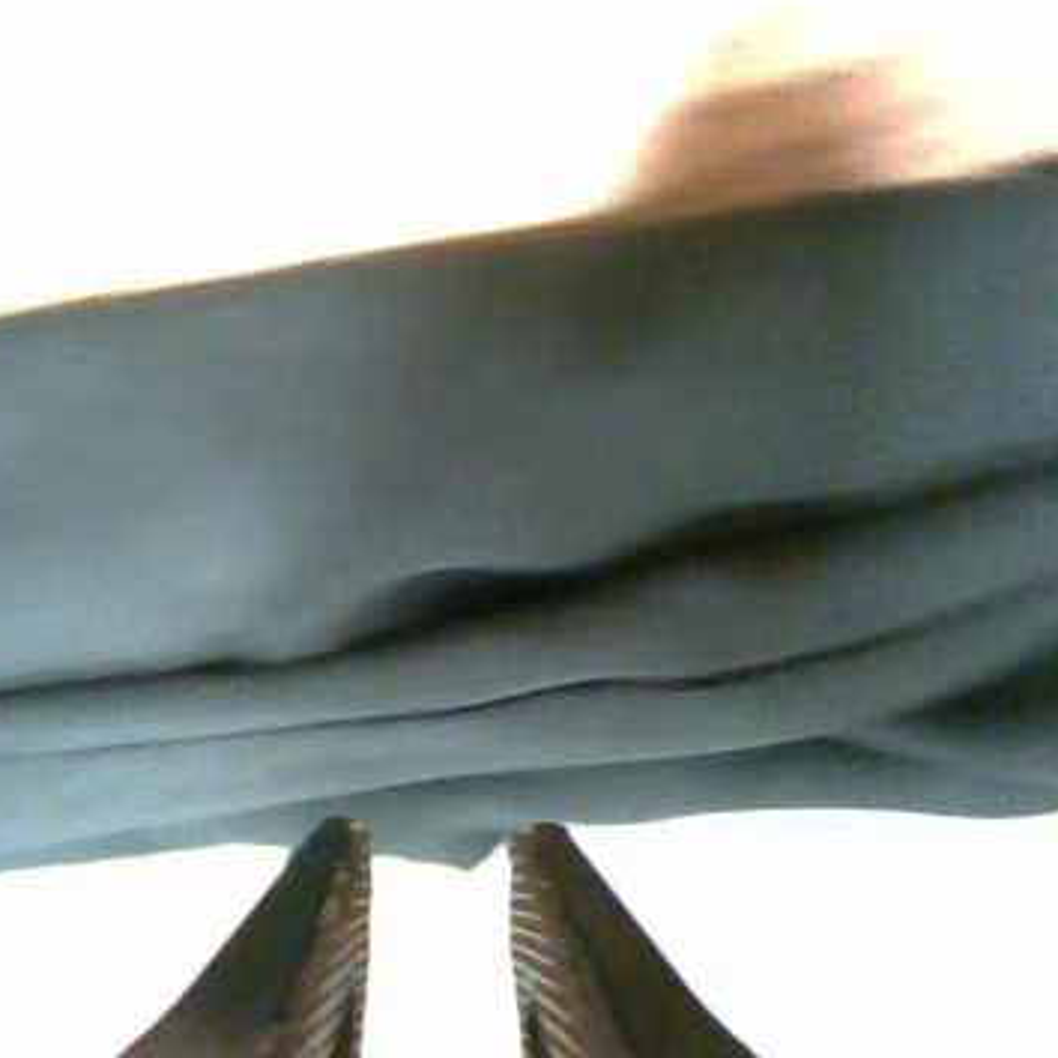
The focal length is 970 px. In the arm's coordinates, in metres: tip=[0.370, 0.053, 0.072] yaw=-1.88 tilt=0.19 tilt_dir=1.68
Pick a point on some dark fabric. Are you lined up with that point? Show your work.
Dark fabric: pixel (847, 503)
Going straight down, the gripper lands at: (519, 498)
Gap right in the image ≈ 0.053 m
Gap up in the image ≈ 0.003 m
Image right, in the arm's axes = (cos(yaw), sin(yaw)) = (cos(-1.88), sin(-1.88)) = (-0.304, -0.953)
Image up, in the arm's axes = (-sin(yaw), cos(yaw)) = (0.953, -0.304)
Move = gap right × image right + gap up × image up = 0.053 × (-0.304, -0.953) + 0.003 × (0.953, -0.304) = (-0.013, -0.051) m
Goal = tip + move = (0.370, 0.053) + (-0.013, -0.051) = (0.357, 0.002) m
Distance to move = √((-0.013)² + (-0.051)²) = 0.053 m
Lined up (within 0.02 m)? 0.053 ≥ 0.02, so no
